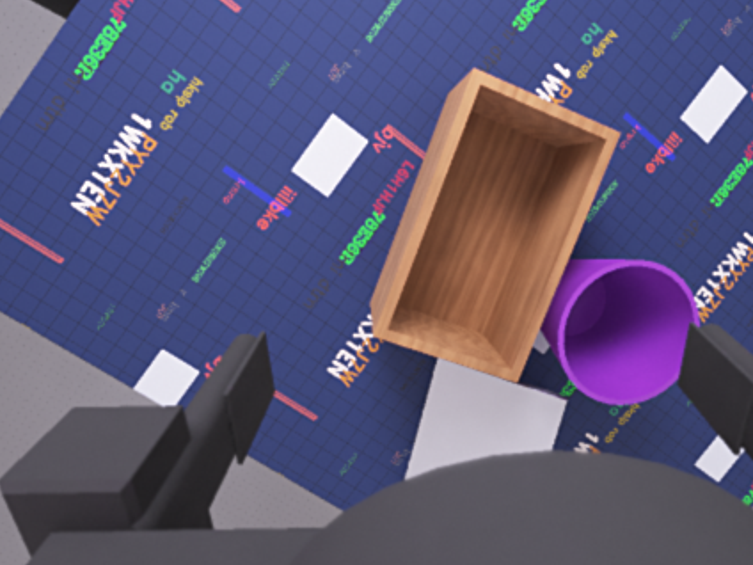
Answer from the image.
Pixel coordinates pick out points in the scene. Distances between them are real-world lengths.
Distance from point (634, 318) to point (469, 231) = 12.0 centimetres
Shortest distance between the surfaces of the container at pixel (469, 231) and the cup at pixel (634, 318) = 0.6 centimetres
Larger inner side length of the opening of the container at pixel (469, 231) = 13.3 centimetres
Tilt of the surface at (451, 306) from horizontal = 0 deg
